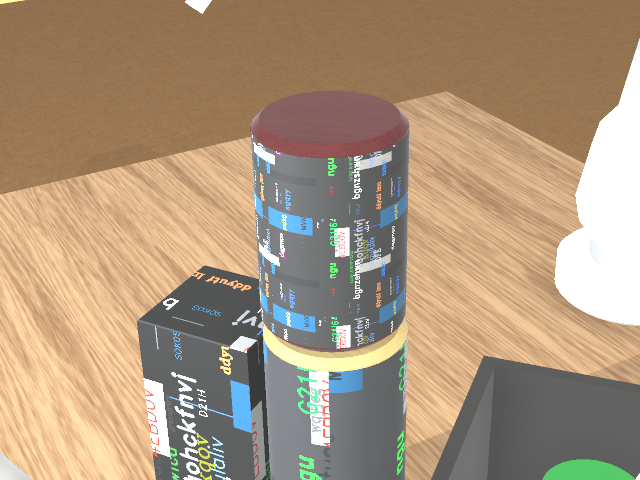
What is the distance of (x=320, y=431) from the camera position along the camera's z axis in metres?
0.543

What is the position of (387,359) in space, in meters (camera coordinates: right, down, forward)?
(0.033, 0.058, 0.533)

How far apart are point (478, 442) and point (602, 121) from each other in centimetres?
41.9

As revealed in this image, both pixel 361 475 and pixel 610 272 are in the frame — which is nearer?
pixel 361 475

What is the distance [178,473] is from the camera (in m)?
0.637

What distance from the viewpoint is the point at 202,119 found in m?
3.532

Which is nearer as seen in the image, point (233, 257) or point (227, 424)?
point (227, 424)

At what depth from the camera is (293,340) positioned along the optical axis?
1.735ft

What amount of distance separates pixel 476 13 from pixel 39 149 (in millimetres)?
1995

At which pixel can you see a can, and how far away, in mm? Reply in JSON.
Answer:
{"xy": [337, 410], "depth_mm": 536}

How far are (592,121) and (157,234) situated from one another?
8.464 ft

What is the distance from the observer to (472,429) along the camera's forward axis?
64.6 centimetres

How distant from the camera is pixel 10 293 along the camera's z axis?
3.327 ft

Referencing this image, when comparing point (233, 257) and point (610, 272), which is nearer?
point (610, 272)

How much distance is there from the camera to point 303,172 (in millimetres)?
482

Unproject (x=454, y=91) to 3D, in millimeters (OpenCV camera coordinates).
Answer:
(457, -505, 3705)

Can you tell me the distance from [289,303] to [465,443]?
17.2cm

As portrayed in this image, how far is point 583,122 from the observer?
344.2cm
